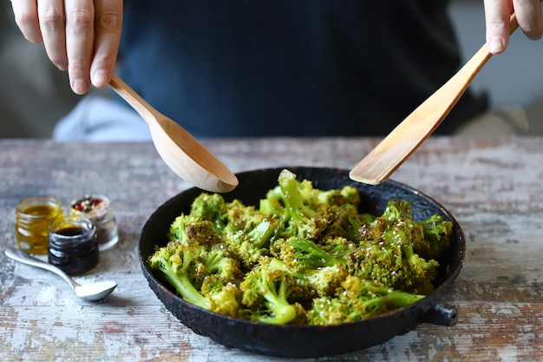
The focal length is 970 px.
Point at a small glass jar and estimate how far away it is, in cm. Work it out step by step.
Position in the image: (73, 245)
Edges: (66, 216), (81, 273)
Apparent size = sqrt((81 - 66)**2 + (273 - 216)**2) = 59 px
Real size ~ 4.8 cm
Distance from the camera = focal length * real size / apparent size = 970 * 4.8 / 59 = 78.9 cm
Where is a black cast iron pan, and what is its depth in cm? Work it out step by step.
Position in the image: (308, 333)
Edges: (144, 273), (456, 276)
Apparent size = sqrt((456 - 144)**2 + (276 - 273)**2) = 312 px
Real size ~ 21.1 cm
Distance from the camera = focal length * real size / apparent size = 970 * 21.1 / 312 = 65.6 cm
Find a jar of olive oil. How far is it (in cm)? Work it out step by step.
Position in the image: (35, 222)
Edges: (25, 251), (44, 195)
Apparent size = sqrt((44 - 25)**2 + (251 - 195)**2) = 59 px
Real size ~ 5.0 cm
Distance from the camera = focal length * real size / apparent size = 970 * 5.0 / 59 = 82.2 cm
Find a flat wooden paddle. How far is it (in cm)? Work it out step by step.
Position in the image: (418, 123)
Edges: (361, 181), (517, 23)
Apparent size = sqrt((517 - 361)**2 + (181 - 23)**2) = 222 px
Real size ~ 17.2 cm
Distance from the camera = focal length * real size / apparent size = 970 * 17.2 / 222 = 75.2 cm
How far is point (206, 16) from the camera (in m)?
1.08
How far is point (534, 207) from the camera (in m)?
0.89
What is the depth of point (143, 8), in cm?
109.2
